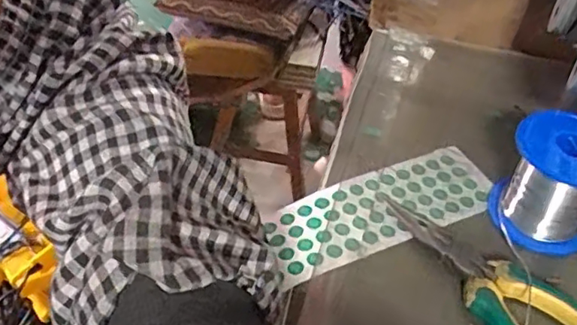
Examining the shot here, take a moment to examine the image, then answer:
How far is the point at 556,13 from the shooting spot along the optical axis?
15.02 inches

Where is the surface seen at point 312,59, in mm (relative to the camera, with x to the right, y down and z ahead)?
(50, -207, 1144)

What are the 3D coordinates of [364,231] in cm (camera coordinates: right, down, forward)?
(4.8, 4.3, 35.5)

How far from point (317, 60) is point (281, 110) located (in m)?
0.353

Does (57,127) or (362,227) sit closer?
(57,127)

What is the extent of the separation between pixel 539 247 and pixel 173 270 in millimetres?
248

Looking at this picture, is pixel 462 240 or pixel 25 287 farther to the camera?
pixel 25 287

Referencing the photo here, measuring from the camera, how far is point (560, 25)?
37.9 centimetres

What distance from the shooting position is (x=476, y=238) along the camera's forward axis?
35.2 centimetres

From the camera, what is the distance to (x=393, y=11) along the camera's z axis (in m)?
0.541

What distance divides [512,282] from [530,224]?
0.053m

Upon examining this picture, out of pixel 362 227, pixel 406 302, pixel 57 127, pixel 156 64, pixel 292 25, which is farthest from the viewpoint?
pixel 292 25

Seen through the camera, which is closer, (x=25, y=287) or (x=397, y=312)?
(x=397, y=312)

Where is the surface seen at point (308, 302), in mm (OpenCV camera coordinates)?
(11, 79, 319)

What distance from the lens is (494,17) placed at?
0.541m

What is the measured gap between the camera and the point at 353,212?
367 millimetres

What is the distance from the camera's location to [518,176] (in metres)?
0.358

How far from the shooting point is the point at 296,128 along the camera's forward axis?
1.469m

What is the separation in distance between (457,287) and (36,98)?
0.239 metres

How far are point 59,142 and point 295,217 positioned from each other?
15.6 cm

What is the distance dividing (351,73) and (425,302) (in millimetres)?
1029

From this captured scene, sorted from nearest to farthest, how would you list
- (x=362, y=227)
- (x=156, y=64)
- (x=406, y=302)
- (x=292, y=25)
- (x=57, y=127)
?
(x=57, y=127) < (x=156, y=64) < (x=406, y=302) < (x=362, y=227) < (x=292, y=25)

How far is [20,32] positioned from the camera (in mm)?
258
